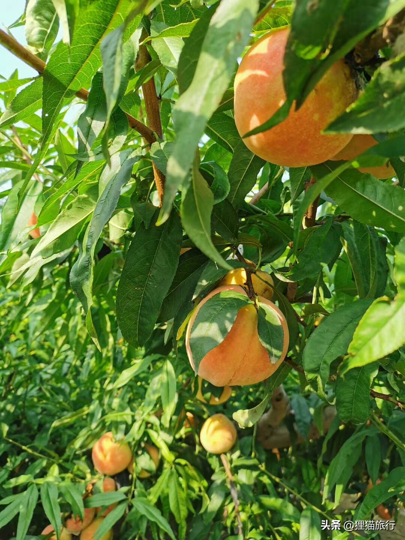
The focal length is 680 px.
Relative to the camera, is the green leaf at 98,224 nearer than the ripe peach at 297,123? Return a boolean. False
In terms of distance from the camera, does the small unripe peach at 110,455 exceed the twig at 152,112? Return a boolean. True
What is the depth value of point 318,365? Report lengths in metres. 0.48 metres
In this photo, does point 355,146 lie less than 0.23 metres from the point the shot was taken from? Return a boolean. False
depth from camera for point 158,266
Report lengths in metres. 0.52 metres
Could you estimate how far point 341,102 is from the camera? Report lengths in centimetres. 38 centimetres
